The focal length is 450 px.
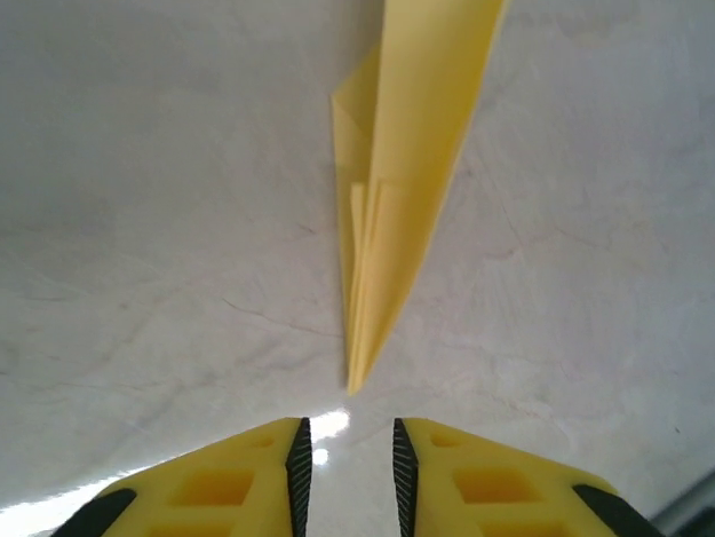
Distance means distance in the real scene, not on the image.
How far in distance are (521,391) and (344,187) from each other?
168 mm

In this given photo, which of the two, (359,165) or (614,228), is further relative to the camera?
(614,228)

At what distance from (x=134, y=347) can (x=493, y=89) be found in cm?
21.2

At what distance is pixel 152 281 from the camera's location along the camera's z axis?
0.510ft

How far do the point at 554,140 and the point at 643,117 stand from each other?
0.108 metres

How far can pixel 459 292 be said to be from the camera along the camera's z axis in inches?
9.31

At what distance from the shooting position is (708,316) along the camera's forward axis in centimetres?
40.8

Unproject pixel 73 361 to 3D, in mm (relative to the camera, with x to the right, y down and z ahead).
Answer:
(-93, 30, 144)

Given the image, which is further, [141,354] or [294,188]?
[294,188]

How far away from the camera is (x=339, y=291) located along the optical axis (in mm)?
197

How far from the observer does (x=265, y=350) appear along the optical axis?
0.591 ft

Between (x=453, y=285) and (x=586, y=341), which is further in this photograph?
(x=586, y=341)

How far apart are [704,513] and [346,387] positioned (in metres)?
0.444

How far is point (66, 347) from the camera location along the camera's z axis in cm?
14.3

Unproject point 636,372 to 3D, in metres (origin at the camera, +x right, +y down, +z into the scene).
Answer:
(0.213, 0.080, 0.344)

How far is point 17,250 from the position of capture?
134mm

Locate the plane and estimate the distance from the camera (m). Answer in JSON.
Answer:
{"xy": [406, 166], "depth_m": 0.209}

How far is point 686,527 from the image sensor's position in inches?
16.32
